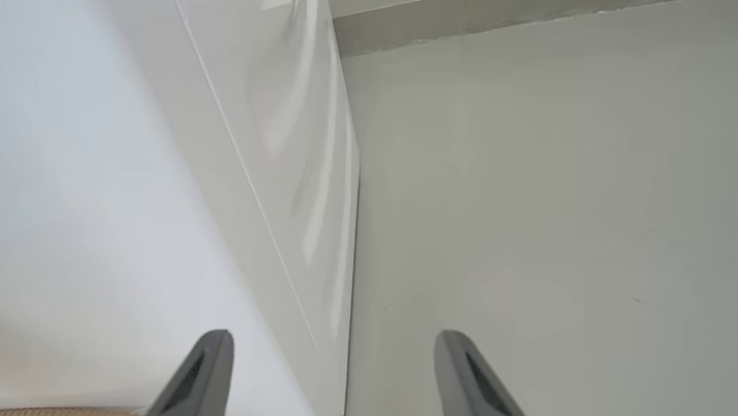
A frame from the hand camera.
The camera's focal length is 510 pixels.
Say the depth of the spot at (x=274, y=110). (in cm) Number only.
33.3

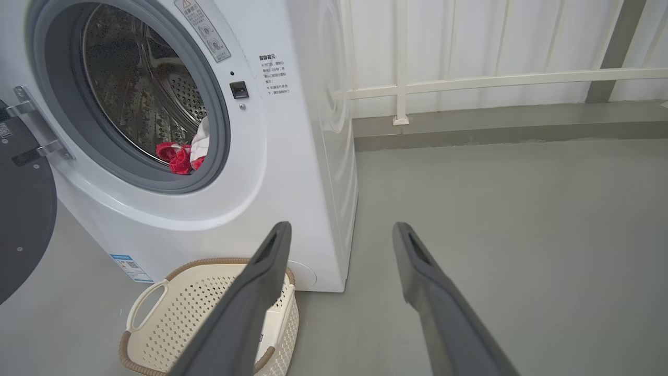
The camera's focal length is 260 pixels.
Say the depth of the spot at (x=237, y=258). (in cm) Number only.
56.7

